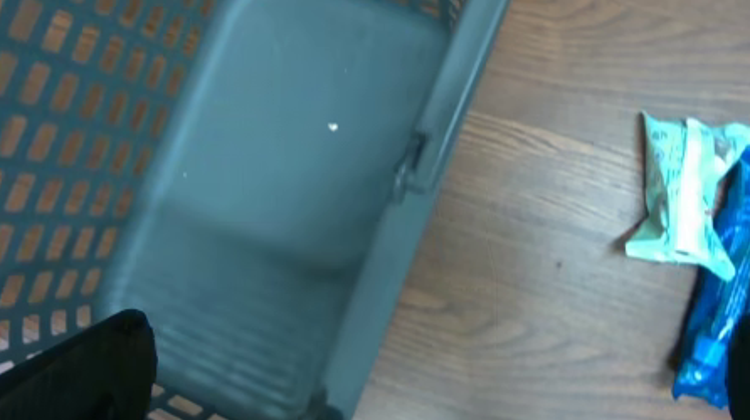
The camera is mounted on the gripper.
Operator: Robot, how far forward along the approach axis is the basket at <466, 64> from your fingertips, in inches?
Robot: approx. 4.7 in
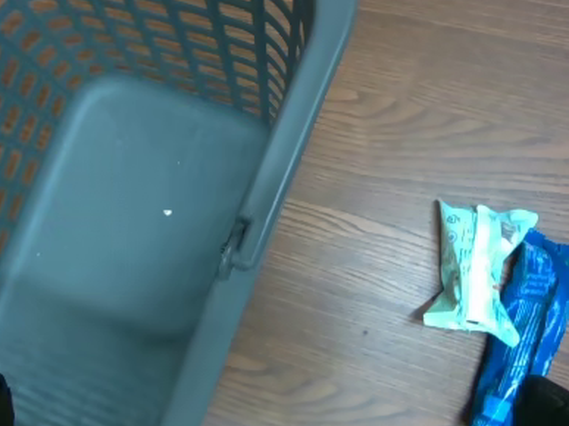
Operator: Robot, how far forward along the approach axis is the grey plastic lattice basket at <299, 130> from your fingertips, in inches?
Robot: approx. 4.8 in
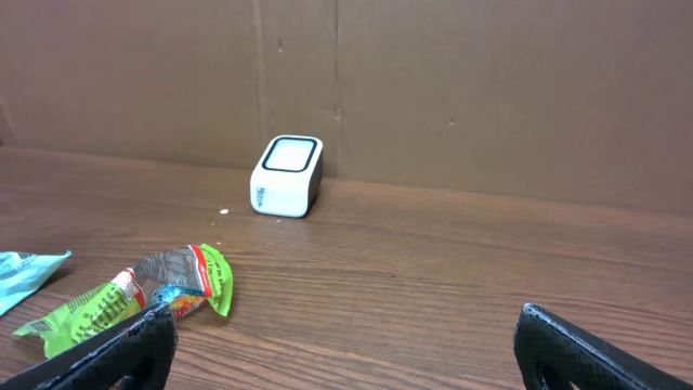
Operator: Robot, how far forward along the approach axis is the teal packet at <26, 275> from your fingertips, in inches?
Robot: approx. 8.8 in
